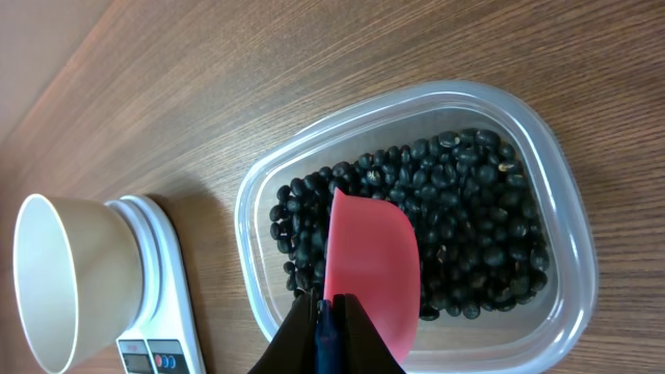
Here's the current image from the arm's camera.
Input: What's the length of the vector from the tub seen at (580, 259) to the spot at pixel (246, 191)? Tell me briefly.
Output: 6.0 inches or so.
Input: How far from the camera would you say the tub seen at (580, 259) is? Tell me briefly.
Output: Around 4.1 inches.
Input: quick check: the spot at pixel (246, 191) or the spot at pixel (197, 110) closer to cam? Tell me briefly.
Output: It looks like the spot at pixel (246, 191) is nearer.
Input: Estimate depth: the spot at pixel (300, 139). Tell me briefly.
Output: Roughly 6.5 inches.
